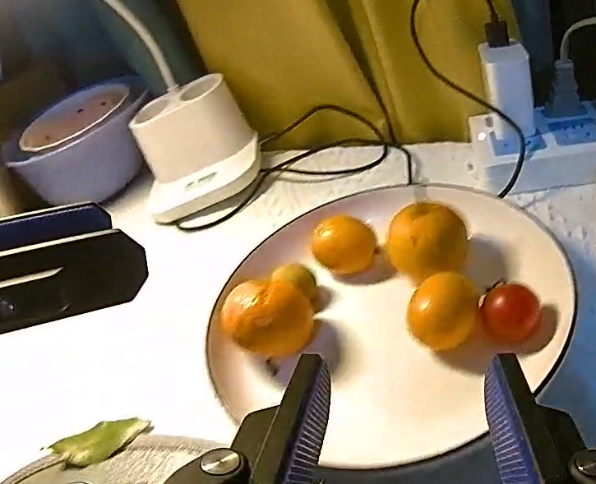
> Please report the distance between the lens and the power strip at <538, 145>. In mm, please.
295 mm
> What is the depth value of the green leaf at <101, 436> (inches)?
9.9 in
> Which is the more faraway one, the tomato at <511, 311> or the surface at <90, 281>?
The tomato at <511, 311>
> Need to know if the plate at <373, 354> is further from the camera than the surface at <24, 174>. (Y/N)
N
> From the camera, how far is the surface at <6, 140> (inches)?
17.5 in
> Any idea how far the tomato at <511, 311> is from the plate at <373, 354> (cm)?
7.0 cm
